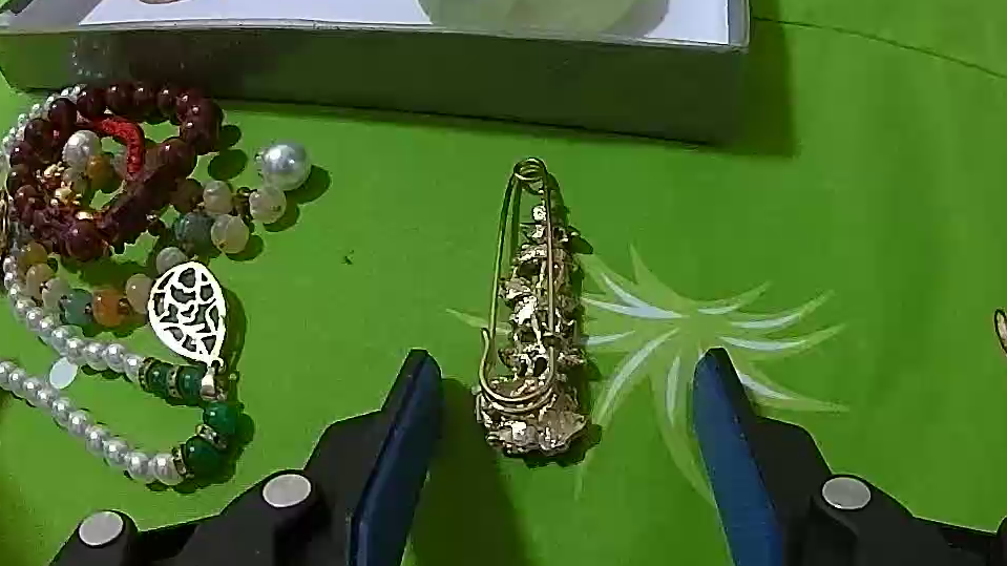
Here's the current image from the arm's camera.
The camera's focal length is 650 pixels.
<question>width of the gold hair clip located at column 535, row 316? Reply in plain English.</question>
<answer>Probably around 0.8 inches.</answer>
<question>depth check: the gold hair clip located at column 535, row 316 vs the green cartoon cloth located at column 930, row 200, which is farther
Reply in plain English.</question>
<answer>I think the green cartoon cloth.</answer>
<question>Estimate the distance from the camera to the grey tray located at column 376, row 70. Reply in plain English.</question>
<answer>6.6 inches or so.</answer>
